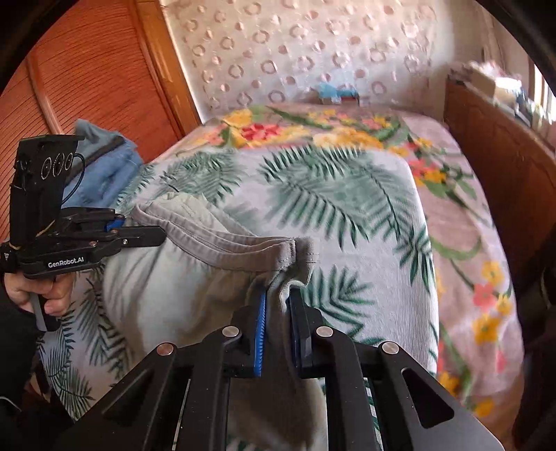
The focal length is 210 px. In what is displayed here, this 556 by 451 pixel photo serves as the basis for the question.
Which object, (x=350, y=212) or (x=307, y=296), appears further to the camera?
(x=350, y=212)

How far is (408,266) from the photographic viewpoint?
168mm

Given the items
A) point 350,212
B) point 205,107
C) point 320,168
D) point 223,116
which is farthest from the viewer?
point 205,107

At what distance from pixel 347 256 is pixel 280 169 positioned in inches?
6.68

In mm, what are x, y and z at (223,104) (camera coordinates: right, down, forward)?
(-551, -1403, 1907)

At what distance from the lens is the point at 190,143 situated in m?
1.026

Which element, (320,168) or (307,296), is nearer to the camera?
(307,296)

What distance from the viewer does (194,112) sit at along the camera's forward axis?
1948 mm

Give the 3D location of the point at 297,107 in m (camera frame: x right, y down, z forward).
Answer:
(0.132, -0.807, 1.157)

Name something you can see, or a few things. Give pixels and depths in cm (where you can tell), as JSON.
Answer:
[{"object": "wooden wardrobe", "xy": [87, 76]}, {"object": "palm-leaf blanket", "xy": [347, 207], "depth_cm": 22.8}]

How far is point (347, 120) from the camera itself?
0.958m

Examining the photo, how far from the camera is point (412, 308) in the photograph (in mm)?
145

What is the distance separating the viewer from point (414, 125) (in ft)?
2.777

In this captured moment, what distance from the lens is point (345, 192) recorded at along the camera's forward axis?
24.5 cm

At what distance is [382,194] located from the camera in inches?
9.16

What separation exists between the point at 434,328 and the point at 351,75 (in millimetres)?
2002

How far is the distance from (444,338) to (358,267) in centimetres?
36.2

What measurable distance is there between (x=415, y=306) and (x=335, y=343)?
12.4cm
